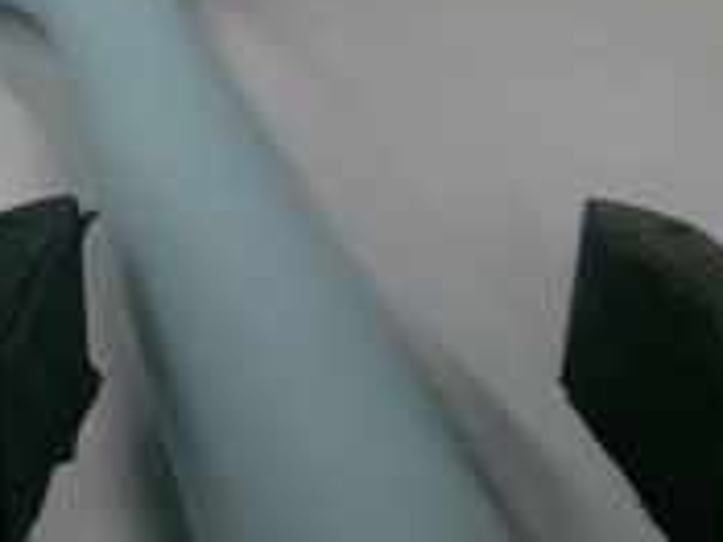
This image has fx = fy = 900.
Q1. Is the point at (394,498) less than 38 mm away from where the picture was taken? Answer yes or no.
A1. no

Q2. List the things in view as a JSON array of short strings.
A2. ["light blue elongated object", "left dark gripper finger", "right dark gripper finger", "pale grey surface"]

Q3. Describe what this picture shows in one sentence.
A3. A blurry close-up shows a smooth, light blue, elongated object running diagonally across a plain pale grey surface, between two dark gripper fingers at the left and right edges.

